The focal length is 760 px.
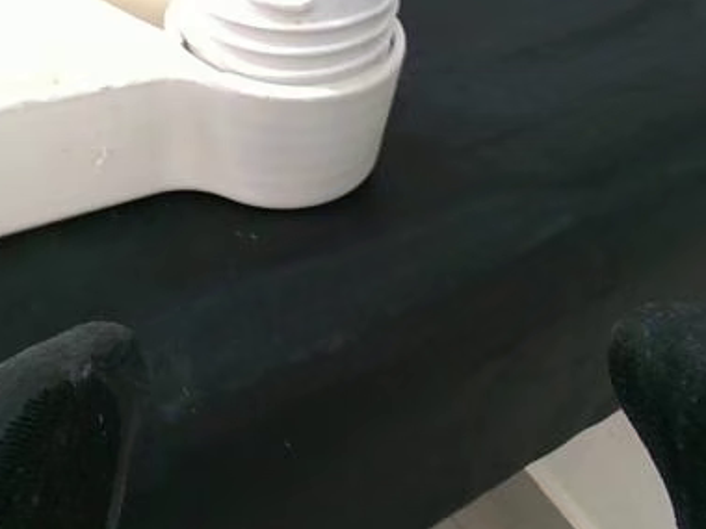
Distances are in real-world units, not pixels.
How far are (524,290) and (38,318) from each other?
0.129m

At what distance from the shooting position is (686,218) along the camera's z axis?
244 mm

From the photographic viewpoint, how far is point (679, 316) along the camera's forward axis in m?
0.092

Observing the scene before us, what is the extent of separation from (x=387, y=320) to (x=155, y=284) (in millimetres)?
59

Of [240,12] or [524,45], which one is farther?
[524,45]

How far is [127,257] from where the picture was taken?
0.627ft

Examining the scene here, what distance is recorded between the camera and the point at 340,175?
0.205m

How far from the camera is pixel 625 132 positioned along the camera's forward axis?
25.3 cm

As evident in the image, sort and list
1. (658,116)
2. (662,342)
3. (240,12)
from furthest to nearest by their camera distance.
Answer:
1. (658,116)
2. (240,12)
3. (662,342)

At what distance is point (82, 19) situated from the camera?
7.03 inches

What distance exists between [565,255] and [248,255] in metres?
0.091

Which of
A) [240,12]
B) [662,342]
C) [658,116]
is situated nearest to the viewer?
[662,342]

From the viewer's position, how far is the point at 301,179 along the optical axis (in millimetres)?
202

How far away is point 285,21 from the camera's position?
0.172 metres

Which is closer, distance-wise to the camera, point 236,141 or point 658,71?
point 236,141

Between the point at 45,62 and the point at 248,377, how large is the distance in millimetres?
85

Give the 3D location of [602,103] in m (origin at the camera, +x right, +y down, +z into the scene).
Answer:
(0.087, -0.057, 0.264)

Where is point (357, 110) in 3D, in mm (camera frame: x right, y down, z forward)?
(1, -38, 188)

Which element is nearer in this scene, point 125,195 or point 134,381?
point 134,381

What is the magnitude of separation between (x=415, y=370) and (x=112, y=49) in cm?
11.0

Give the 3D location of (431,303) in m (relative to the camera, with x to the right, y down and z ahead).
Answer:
(0.020, 0.010, 0.197)

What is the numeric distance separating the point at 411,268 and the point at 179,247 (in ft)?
0.201

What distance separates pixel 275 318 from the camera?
18.5 cm
